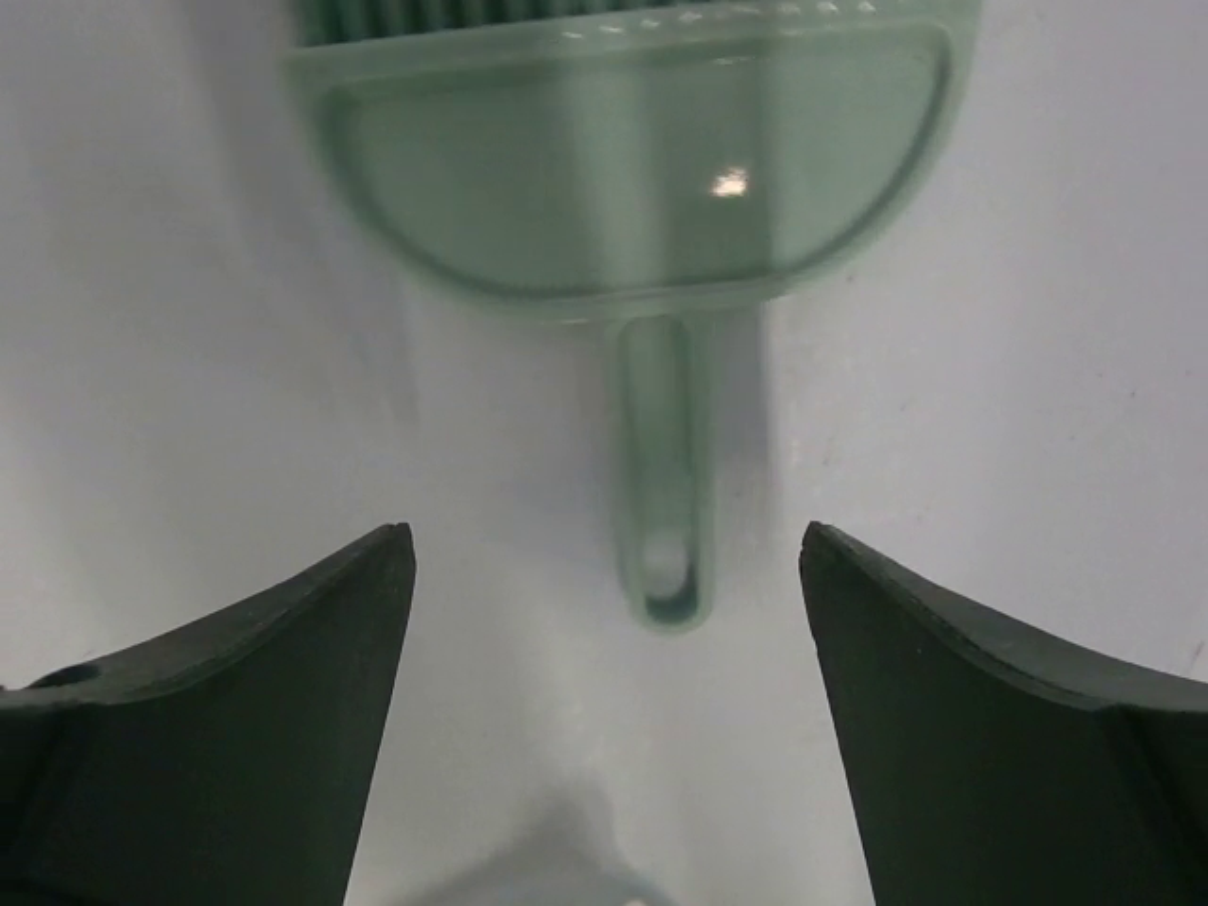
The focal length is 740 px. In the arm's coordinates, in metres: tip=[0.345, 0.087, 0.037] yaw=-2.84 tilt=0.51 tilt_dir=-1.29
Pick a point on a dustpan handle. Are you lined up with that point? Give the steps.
Dustpan handle: pixel (661, 382)
Going straight down, the gripper lands at: (596, 488)
Offset right in the image ≈ 0.014 m
Offset up in the image ≈ 0.025 m
Image right, in the arm's axes = (cos(yaw), sin(yaw)) = (cos(-2.84), sin(-2.84)) = (-0.955, -0.297)
Image up, in the arm's axes = (-sin(yaw), cos(yaw)) = (0.297, -0.955)
Move = offset right * image right + offset up * image up = 0.014 * (-0.955, -0.297) + 0.025 * (0.297, -0.955) = (-0.006, -0.028) m
Goal = tip + move = (0.345, 0.087) + (-0.006, -0.028) = (0.339, 0.059) m
Distance to move = sqrt((-0.006)^2 + (-0.028)^2) = 0.029 m
Lined up (within 0.02 m)? 0.029 >= 0.02, so no
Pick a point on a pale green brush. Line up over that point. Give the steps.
Pale green brush: pixel (635, 165)
Going straight down, the gripper lands at: (596, 488)
Offset right in the image ≈ 0.008 m
Offset up in the image ≈ 0.069 m
Image right, in the arm's axes = (cos(yaw), sin(yaw)) = (cos(-2.84), sin(-2.84)) = (-0.955, -0.297)
Image up, in the arm's axes = (-sin(yaw), cos(yaw)) = (0.297, -0.955)
Move = offset right * image right + offset up * image up = 0.008 * (-0.955, -0.297) + 0.069 * (0.297, -0.955) = (0.013, -0.068) m
Goal = tip + move = (0.345, 0.087) + (0.013, -0.068) = (0.358, 0.019) m
Distance to move = sqrt(0.013^2 + (-0.068)^2) = 0.069 m
Lined up to begin with (within 0.02 m)? 0.069 >= 0.02, so no
